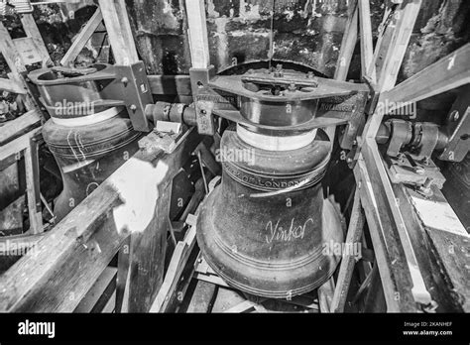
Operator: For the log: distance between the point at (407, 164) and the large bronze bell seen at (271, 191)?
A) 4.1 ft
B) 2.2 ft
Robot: B
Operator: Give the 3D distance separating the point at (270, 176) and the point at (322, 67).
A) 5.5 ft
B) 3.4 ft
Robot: B
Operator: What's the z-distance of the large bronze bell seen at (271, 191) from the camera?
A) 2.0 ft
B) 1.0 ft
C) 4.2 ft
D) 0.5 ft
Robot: C
